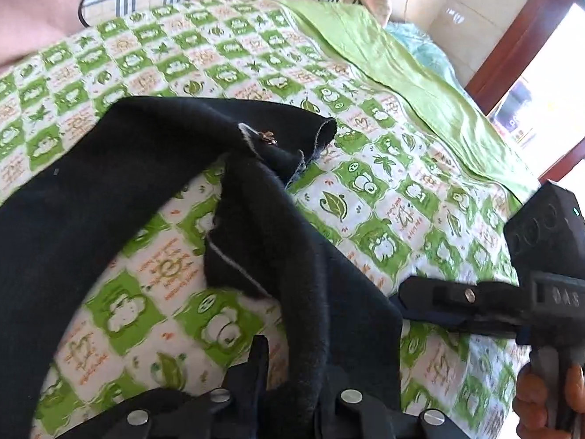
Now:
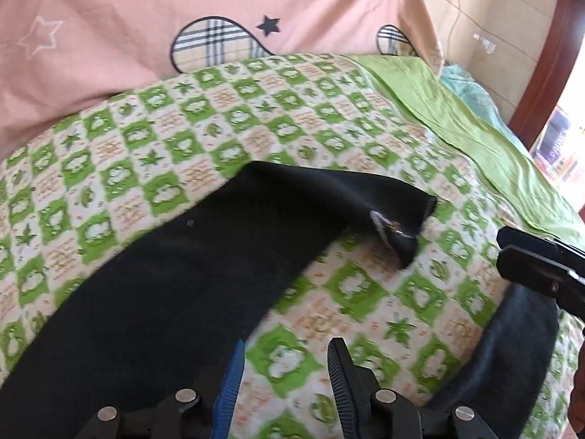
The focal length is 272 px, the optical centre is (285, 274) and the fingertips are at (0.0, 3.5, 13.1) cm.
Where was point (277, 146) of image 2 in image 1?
[162, 84]
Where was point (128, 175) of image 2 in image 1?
[17, 134]
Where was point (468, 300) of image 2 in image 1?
[372, 243]
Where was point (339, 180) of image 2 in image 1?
[207, 106]
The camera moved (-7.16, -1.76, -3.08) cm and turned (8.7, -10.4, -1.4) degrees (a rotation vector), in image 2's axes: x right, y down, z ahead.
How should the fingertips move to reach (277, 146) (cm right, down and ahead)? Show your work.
Same point in image 1: (162, 84)
Lens distortion: too large to triangulate
Depth ≈ 28.7 cm
Right of the camera ≈ -0.9 cm
Down from the camera ≈ -14.6 cm
From the fingertips = (right, down, depth) - fingertips = (-0.9, -14.6, 28.7) - (0.0, 3.5, 13.1) = (-0.9, -18.1, 15.6) cm
Would the fingertips close on that exact spot? no
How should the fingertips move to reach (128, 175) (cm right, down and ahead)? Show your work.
Same point in image 1: (17, 134)
Lens distortion: too large to triangulate
Depth ≈ 23.6 cm
Right of the camera ≈ -16.4 cm
Down from the camera ≈ -10.4 cm
From the fingertips = (right, down, depth) - fingertips = (-16.4, -10.4, 23.6) - (0.0, 3.5, 13.1) = (-16.4, -13.9, 10.5) cm
Would the fingertips close on that exact spot? no
